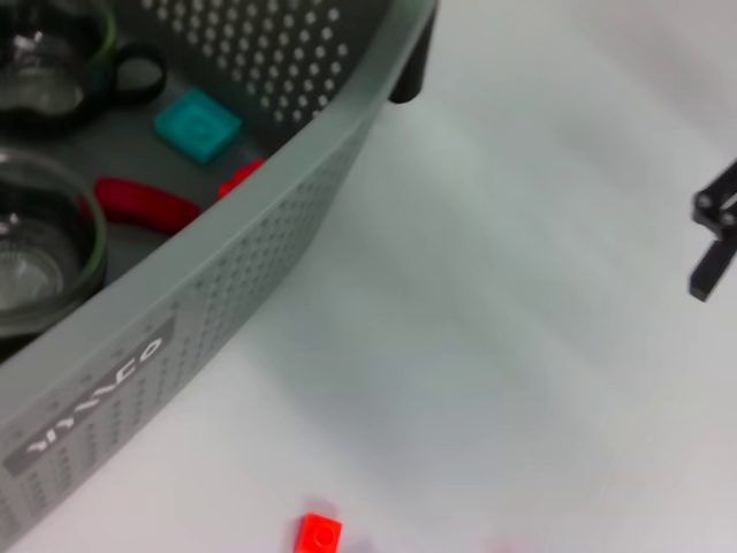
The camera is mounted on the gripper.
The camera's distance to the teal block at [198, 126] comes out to 357 mm.
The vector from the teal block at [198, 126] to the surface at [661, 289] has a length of 285 mm.
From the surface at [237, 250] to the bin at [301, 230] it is 76 mm.
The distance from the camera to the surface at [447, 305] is 371 mm.
